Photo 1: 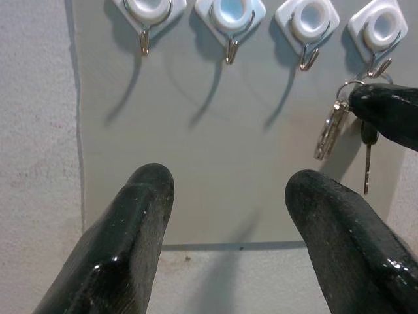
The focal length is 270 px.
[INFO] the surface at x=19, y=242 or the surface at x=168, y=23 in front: The surface at x=168, y=23.
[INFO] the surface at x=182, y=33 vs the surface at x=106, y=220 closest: The surface at x=106, y=220.
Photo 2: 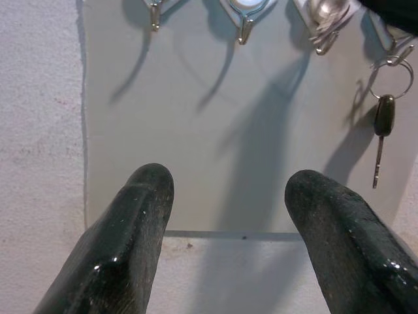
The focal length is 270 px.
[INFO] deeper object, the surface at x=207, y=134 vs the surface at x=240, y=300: The surface at x=240, y=300.
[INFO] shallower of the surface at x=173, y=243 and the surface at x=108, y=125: The surface at x=108, y=125.
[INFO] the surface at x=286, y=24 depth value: 206 millimeters.
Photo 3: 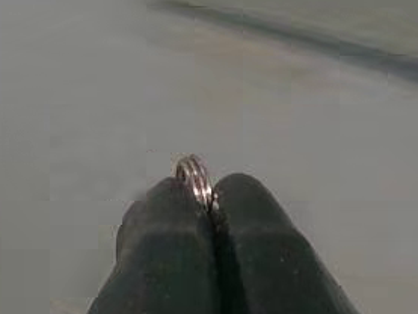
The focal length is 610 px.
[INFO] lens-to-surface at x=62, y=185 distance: 430 millimeters.
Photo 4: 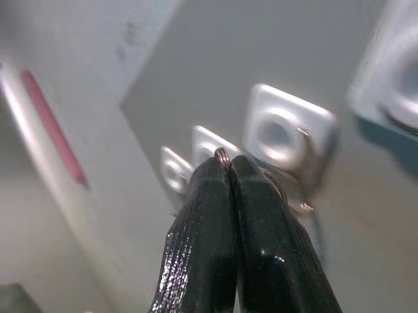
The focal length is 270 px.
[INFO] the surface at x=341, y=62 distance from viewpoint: 95 millimeters.
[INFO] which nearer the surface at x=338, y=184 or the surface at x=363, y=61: The surface at x=363, y=61.
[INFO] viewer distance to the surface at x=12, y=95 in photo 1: 206 millimeters.
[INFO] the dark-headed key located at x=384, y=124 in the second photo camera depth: 214 millimeters.
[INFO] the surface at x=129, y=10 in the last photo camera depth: 197 millimeters.
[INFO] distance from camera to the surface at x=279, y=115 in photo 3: 317 millimeters.
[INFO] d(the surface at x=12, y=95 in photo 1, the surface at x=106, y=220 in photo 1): 201 millimeters.
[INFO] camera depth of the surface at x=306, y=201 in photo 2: 89 millimeters.
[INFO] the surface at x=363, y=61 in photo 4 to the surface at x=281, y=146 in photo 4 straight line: 48 millimeters.
